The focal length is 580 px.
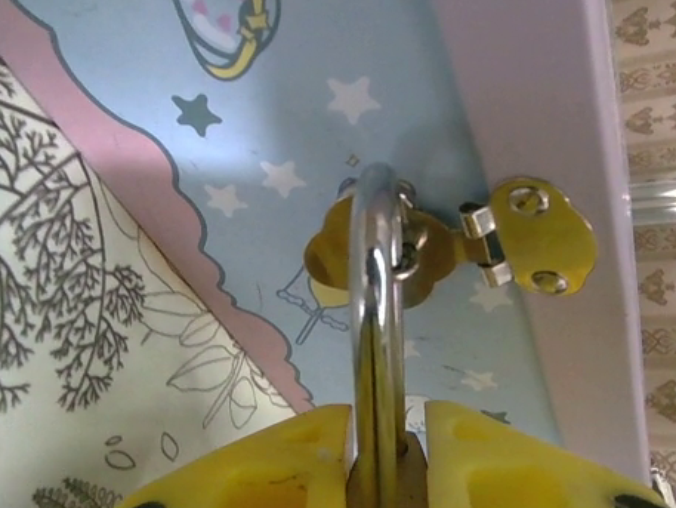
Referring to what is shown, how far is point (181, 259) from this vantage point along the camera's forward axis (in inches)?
4.11

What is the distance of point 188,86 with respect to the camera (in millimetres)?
73

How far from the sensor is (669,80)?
572mm

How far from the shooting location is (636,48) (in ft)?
1.79

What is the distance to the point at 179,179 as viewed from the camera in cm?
8.7

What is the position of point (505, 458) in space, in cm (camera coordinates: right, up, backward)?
(2.1, -2.6, -7.2)

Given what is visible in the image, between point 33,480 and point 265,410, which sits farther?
point 265,410

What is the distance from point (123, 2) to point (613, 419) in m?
0.11

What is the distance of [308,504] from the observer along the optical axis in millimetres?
66

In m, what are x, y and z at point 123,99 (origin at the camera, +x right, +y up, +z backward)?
(-0.029, 0.021, -0.078)

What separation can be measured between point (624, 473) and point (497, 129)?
0.10m

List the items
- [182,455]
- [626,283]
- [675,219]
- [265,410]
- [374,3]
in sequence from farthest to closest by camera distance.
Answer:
[675,219]
[265,410]
[182,455]
[626,283]
[374,3]

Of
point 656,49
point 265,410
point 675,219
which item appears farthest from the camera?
point 675,219

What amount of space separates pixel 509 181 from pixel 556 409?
0.06 meters

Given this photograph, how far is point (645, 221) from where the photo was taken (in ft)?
2.40

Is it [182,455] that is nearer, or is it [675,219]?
[182,455]

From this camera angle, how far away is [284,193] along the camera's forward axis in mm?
83

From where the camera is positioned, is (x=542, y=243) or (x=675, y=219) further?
(x=675, y=219)

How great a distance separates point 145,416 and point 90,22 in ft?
0.20

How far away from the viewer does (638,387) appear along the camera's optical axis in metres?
0.10

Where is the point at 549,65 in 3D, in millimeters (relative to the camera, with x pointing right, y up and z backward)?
(21, 19, -56)

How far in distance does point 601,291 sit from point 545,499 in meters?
0.03

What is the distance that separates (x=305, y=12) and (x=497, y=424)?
60mm
